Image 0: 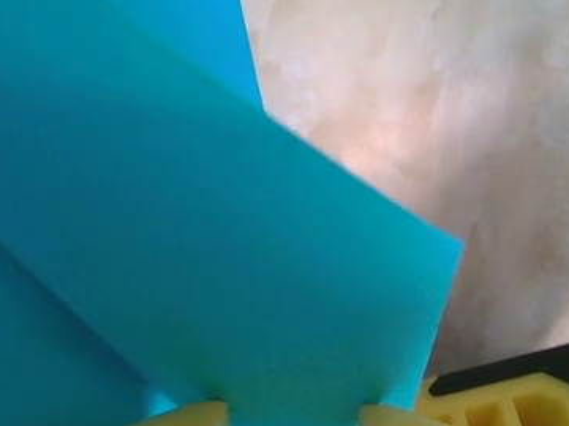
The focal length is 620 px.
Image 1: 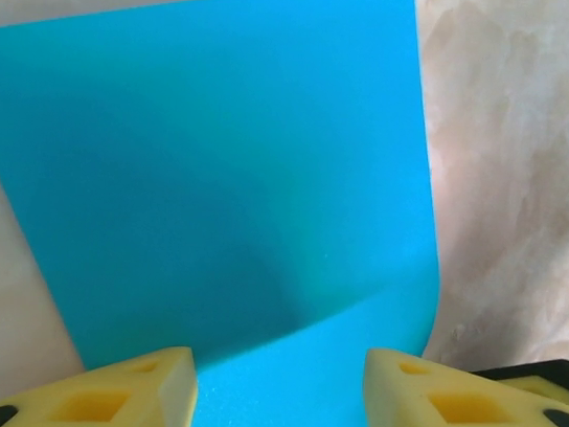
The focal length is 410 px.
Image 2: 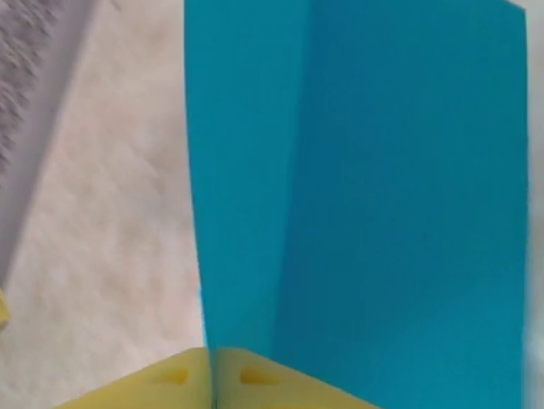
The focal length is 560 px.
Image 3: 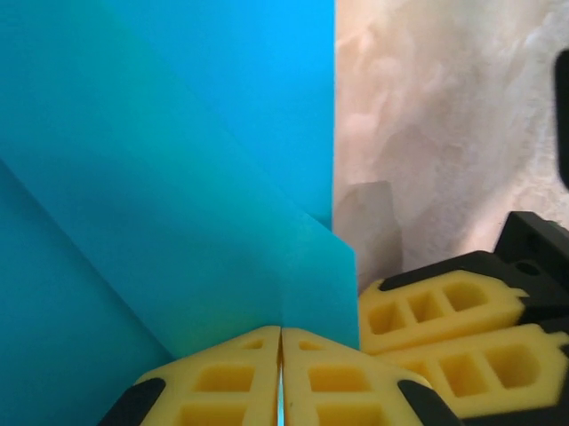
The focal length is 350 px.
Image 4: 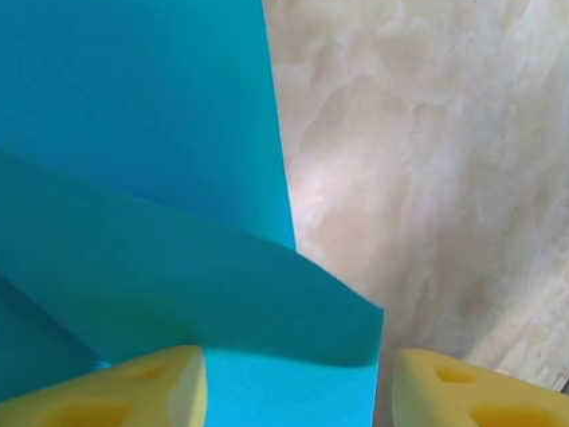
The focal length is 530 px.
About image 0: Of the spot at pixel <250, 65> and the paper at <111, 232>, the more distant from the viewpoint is the spot at pixel <250, 65>.
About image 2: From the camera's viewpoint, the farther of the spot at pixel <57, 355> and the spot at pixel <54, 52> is the spot at pixel <54, 52>.
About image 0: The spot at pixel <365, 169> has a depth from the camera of 0.13 m.
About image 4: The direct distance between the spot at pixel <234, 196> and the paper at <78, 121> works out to 0.04 m.
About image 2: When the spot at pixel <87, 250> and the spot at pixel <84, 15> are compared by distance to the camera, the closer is the spot at pixel <87, 250>.
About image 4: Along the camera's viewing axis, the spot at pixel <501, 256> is 0.23 m out.
